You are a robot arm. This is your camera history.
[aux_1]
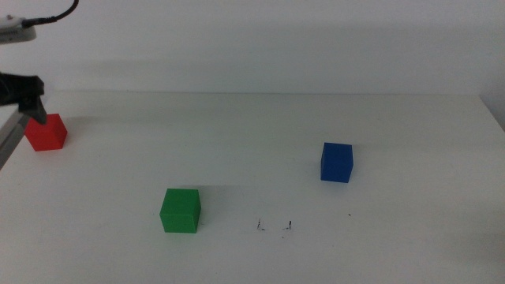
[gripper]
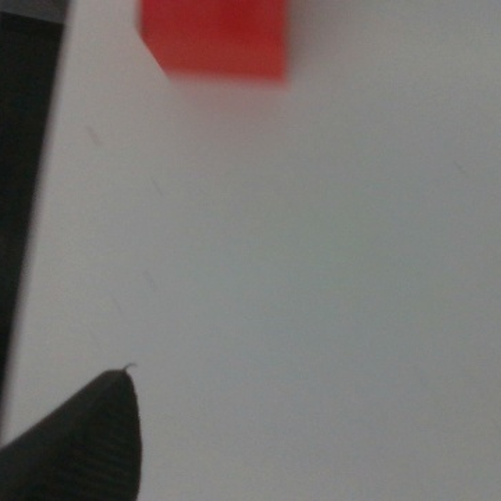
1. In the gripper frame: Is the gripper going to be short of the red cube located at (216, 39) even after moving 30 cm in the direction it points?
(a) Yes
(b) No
b
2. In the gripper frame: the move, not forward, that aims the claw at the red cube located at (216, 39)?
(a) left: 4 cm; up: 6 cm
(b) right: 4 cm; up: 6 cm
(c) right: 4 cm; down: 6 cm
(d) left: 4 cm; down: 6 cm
a
